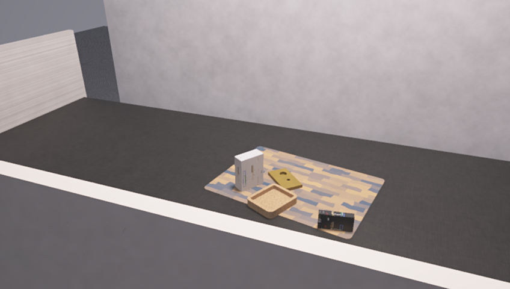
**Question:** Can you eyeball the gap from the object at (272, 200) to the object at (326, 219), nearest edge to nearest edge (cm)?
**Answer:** approx. 7.4 cm

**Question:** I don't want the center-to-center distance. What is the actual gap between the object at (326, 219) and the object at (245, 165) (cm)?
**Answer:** approx. 18.2 cm

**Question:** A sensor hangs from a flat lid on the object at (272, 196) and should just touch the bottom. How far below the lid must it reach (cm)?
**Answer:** approx. 1.0 cm

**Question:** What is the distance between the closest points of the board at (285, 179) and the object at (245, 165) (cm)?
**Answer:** approx. 2.7 cm

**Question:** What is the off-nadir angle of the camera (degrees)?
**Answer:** approx. 64°

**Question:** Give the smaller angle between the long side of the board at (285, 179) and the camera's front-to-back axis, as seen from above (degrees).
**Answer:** approx. 23°

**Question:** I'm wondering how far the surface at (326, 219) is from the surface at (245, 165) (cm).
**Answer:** approx. 21.3 cm

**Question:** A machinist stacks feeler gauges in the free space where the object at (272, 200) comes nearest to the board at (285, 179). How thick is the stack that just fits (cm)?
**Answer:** approx. 0.6 cm

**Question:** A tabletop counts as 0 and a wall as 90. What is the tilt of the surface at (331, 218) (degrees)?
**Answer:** approx. 88°

